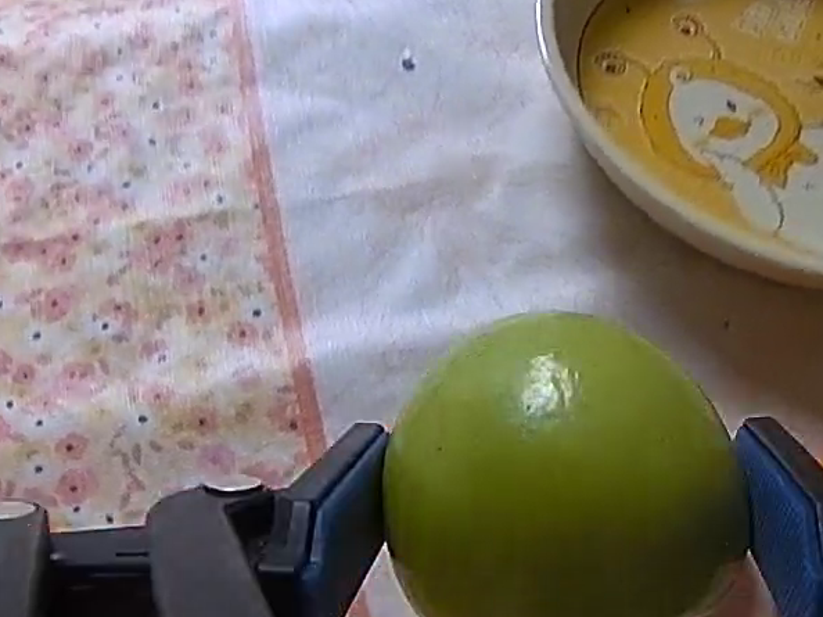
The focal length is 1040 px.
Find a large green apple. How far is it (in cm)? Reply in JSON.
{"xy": [563, 495], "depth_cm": 12.1}
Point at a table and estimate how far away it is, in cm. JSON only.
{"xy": [444, 162], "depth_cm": 34.8}
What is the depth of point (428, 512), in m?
0.126
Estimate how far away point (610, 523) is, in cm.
12.1
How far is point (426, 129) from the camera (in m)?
0.355
